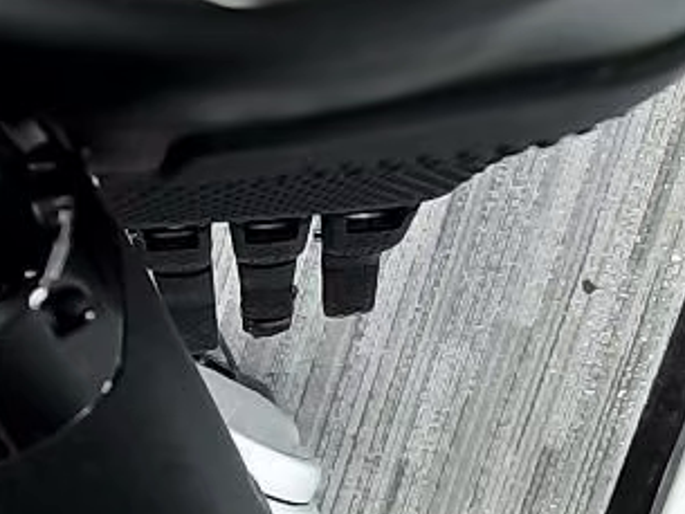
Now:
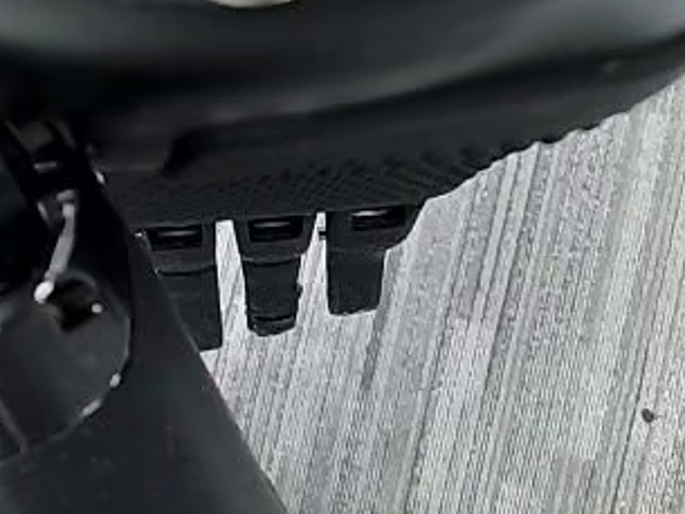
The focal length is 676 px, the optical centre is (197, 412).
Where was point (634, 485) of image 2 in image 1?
[566, 354]
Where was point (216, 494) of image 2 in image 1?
on the gripper
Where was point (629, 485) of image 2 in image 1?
[562, 354]
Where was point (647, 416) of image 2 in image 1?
[588, 287]
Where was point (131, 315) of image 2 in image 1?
on the gripper
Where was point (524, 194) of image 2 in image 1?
hidden
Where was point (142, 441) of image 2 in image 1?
on the gripper
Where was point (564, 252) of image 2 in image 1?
hidden
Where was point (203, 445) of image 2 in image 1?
on the gripper
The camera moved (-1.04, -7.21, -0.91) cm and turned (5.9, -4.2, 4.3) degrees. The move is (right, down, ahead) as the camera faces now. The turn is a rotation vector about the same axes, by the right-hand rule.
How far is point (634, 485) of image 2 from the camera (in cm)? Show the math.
In image 1: (566, 354)
Lens distortion: small
With the camera's turn undone = (566, 354) rotated by (-5.9, 4.2, -4.3) degrees = (628, 392)
Shift in y = 392 - 485 = -93 px
Pixels from centre = 392 - 412 = -20 px
Depth = (focal length * move down - pixels from centre * move ahead) / shift = (676 * (-7.21) - (-20) * (-0.91)) / (-93) = (-4873.96 - 18.2) / (-93) = -4892.16 / (-93) = 52.6 cm
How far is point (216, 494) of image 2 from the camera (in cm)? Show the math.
In image 1: it moves with the camera, so can't triangulate
Depth by eye ≈ 7.3 cm
